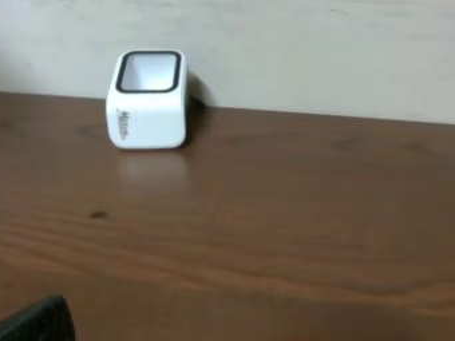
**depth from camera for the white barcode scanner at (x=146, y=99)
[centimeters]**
~47.7 cm

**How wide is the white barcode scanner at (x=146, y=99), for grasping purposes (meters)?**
~0.088 m

